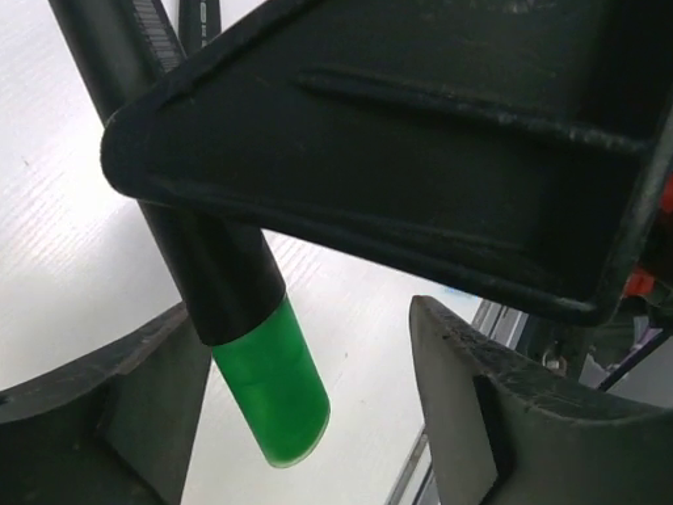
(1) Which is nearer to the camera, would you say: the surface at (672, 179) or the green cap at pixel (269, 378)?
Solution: The surface at (672, 179)
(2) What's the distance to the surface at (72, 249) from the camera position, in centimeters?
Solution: 25.3 centimeters
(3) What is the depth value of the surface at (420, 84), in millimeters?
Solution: 68 millimeters
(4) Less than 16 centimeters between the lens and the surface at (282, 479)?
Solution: No
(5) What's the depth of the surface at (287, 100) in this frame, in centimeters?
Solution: 7.3 centimeters
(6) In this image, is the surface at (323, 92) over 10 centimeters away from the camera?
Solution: No
